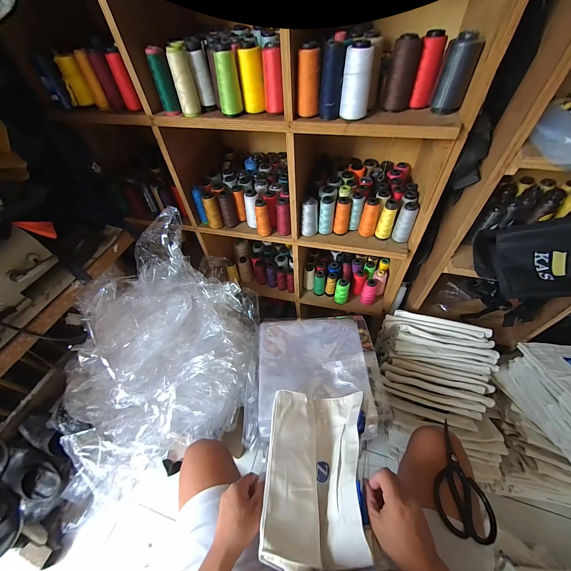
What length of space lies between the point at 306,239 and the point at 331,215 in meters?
0.10

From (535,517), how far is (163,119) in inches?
61.77

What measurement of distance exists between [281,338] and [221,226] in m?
0.41

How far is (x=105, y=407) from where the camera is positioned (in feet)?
2.15

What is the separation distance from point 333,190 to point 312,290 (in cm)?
41.0

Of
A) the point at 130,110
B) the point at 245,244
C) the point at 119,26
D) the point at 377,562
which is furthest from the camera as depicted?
the point at 245,244

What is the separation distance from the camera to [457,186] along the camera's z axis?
607mm

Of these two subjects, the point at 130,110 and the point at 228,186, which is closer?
the point at 130,110

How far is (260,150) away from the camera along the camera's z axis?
92.7 centimetres

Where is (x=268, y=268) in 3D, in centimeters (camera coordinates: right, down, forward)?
(-6.5, -6.6, 98.9)

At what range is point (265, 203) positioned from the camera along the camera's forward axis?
71.9 cm

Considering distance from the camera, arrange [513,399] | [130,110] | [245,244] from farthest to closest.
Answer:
1. [245,244]
2. [513,399]
3. [130,110]

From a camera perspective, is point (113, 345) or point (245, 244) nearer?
point (113, 345)

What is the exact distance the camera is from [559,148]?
441 millimetres

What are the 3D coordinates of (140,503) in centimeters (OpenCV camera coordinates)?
(-51.5, 77.3, 90.3)

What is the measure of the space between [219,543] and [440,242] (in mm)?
841

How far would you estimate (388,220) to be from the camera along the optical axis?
2.331 feet

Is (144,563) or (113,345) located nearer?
(113,345)

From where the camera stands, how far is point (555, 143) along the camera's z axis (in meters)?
0.45

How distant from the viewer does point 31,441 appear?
912 mm

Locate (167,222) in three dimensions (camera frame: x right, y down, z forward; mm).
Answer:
(-342, -184, 741)

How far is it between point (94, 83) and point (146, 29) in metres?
0.18

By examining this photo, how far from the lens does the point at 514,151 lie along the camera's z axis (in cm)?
49.1
